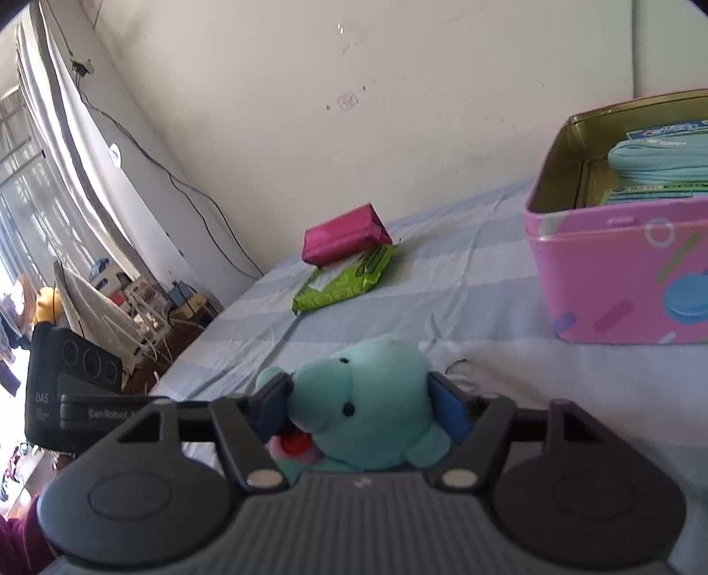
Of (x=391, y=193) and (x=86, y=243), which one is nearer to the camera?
(x=391, y=193)

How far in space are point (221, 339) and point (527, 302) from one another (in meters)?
0.462

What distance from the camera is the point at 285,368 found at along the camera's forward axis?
300mm

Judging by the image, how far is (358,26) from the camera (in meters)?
0.341

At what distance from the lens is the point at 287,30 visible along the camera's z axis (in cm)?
38.3

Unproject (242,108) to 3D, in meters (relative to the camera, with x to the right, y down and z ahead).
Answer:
(-0.235, -0.395, 0.536)

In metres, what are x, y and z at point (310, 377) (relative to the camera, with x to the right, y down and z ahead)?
(-0.020, 0.027, 0.127)

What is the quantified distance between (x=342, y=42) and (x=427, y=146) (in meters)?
0.209

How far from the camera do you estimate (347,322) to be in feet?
1.006

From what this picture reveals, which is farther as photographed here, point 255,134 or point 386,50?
point 255,134

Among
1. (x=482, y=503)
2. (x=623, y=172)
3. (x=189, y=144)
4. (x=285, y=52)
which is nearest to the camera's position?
(x=482, y=503)

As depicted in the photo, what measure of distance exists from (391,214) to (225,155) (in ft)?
1.369

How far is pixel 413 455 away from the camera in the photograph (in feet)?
0.408

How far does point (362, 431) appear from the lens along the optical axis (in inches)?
4.78

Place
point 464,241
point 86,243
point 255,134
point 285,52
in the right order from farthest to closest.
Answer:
point 86,243 > point 255,134 > point 285,52 > point 464,241

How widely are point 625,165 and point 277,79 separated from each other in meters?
0.537

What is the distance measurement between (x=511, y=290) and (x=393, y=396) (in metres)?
0.132

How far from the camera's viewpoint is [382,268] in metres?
0.357

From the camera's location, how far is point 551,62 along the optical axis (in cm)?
26.3

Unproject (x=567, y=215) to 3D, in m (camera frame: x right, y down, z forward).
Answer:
(0.090, -0.040, 0.120)

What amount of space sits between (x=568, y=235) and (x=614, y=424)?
0.280ft

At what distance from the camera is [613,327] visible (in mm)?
133

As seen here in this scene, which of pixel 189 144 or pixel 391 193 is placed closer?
pixel 391 193
